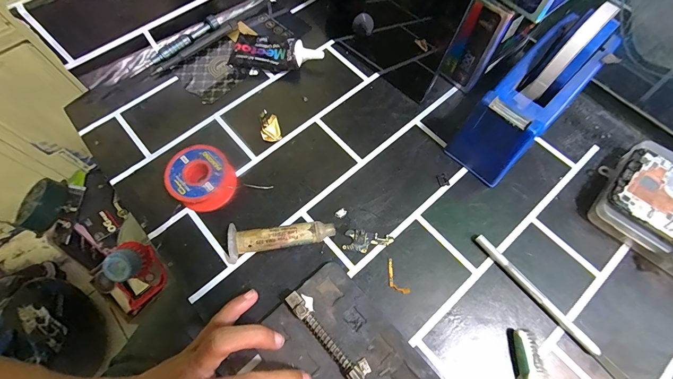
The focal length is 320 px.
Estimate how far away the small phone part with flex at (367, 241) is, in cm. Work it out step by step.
Edges: (344, 233), (392, 243)
True size ≈ 4.3 cm
Size in pixels = sqrt((392 - 344)^2 + (243 - 233)^2) = 49 px
Depth = focal length * true size / size in pixels = 320 * 4.3 / 49 = 28.1 cm
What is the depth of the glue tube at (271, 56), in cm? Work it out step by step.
Edges: (232, 50), (323, 58)
True size ≈ 10.0 cm
Size in pixels = sqrt((323 - 232)^2 + (58 - 50)^2) = 91 px
Depth = focal length * true size / size in pixels = 320 * 10.0 / 91 = 35.2 cm
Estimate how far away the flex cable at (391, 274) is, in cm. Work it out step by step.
Edges: (388, 259), (408, 293)
True size ≈ 3.3 cm
Size in pixels = sqrt((408 - 388)^2 + (293 - 259)^2) = 39 px
Depth = focal length * true size / size in pixels = 320 * 3.3 / 39 = 27.1 cm
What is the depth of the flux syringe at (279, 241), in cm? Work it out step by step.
Edges: (227, 236), (335, 234)
True size ≈ 9.2 cm
Size in pixels = sqrt((335 - 227)^2 + (236 - 234)^2) = 108 px
Depth = focal length * true size / size in pixels = 320 * 9.2 / 108 = 27.3 cm
